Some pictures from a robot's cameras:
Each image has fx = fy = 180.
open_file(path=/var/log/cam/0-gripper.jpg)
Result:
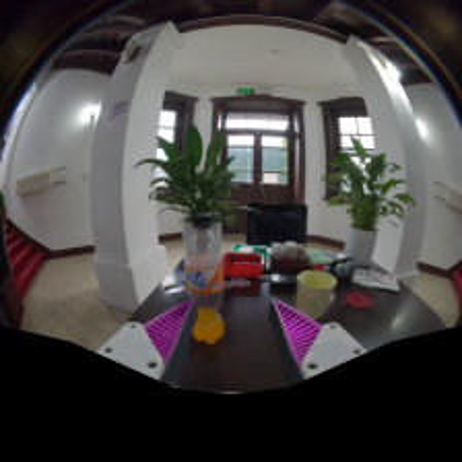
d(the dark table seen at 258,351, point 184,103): 429 cm
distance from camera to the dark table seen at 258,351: 30 cm
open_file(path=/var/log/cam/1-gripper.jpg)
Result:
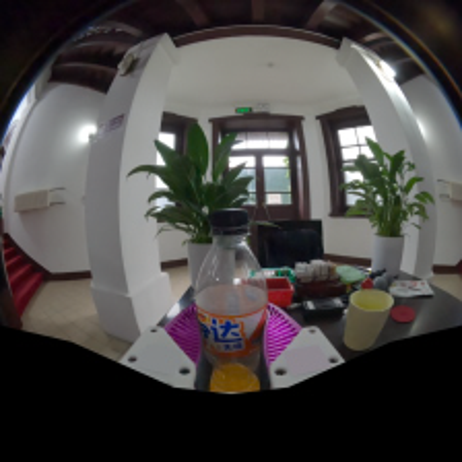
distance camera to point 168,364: 6 cm
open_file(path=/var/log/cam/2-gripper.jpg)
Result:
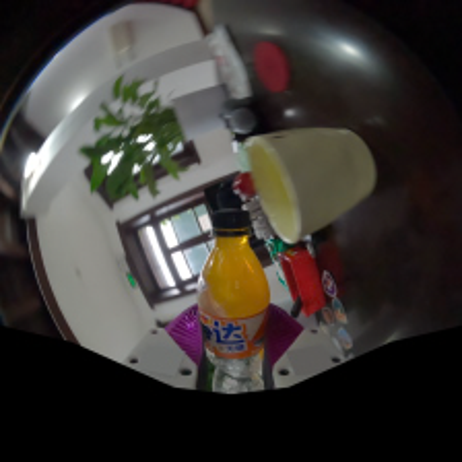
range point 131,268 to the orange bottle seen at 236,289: 382 cm
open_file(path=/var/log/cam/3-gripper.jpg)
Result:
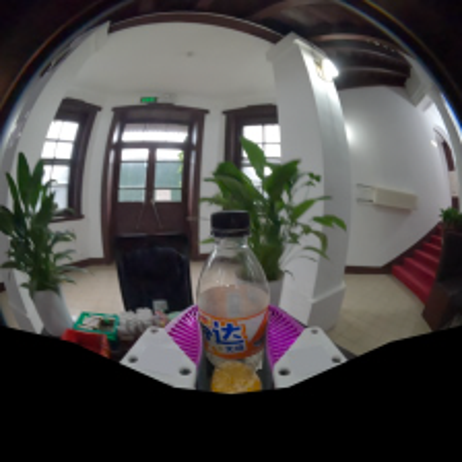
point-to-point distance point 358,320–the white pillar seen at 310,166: 155 cm
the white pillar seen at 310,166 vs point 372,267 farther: Point 372,267
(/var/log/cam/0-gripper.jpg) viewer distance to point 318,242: 355 cm
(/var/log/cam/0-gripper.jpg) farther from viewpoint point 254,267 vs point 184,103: Point 184,103
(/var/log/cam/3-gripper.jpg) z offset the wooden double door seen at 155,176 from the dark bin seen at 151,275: 239 cm
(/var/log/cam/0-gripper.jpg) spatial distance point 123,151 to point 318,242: 374 cm
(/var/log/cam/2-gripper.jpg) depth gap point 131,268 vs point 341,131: 310 cm
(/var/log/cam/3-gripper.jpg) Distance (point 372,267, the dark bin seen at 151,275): 342 cm
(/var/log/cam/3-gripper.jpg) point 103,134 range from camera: 232 cm
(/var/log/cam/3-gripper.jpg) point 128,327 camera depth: 35 cm
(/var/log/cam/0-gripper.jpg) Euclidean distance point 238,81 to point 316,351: 408 cm
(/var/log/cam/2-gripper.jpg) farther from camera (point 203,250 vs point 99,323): Point 203,250
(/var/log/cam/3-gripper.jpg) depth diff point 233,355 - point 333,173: -96 cm
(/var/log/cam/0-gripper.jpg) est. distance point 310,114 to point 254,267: 372 cm
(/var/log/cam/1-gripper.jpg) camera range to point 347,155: 285 cm
